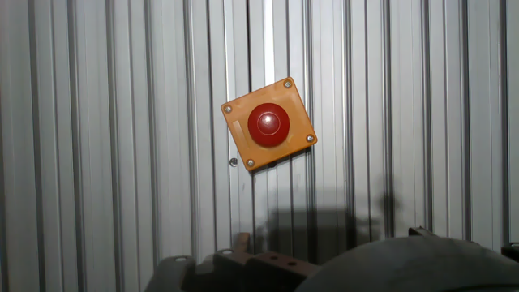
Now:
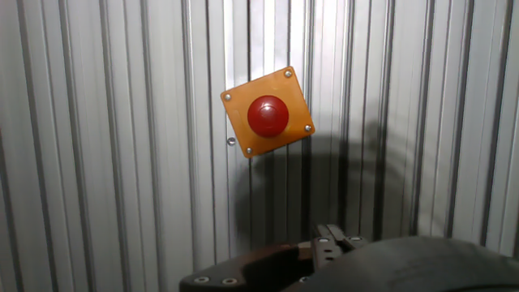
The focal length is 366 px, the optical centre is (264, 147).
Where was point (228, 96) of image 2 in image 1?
[228, 108]
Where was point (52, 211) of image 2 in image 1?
[47, 235]
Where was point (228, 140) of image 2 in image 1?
[230, 161]
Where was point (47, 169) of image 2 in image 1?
[46, 190]
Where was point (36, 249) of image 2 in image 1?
[28, 277]
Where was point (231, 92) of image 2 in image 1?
[232, 104]
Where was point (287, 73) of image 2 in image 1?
[287, 84]
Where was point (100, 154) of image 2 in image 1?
[101, 175]
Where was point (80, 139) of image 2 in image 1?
[81, 160]
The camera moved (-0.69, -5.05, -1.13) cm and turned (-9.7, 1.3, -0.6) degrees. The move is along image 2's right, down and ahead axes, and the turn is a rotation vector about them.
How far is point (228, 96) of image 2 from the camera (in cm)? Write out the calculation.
Same point in image 1: (228, 108)
Lens distortion: small
Corrected for the turn = (228, 108) rotated by (9.7, -1.3, 0.6) degrees = (219, 43)
Shift in y = 43 - 96 = -53 px
Pixels from centre = 43 - 147 = -104 px
Depth = (focal length * move down - pixels from centre * move ahead) / shift = (366 * (-5.05) - (-104) * (-1.13)) / (-53) = (-1848.3 - 117.52) / (-53) = -1965.82 / (-53) = 37.1 cm
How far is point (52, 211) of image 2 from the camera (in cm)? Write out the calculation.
Same point in image 1: (47, 235)
Lens distortion: small
Corrected for the turn = (47, 235) rotated by (9.7, -1.3, 0.6) degrees = (41, 170)
Shift in y = 170 - 211 = -41 px
Pixels from centre = 170 - 147 = 23 px
Depth = (focal length * move down - pixels from centre * move ahead) / shift = (366 * (-5.05) - 23 * (-1.13)) / (-41) = (-1848.3 - (-25.99)) / (-41) = -1822.31 / (-41) = 44.4 cm
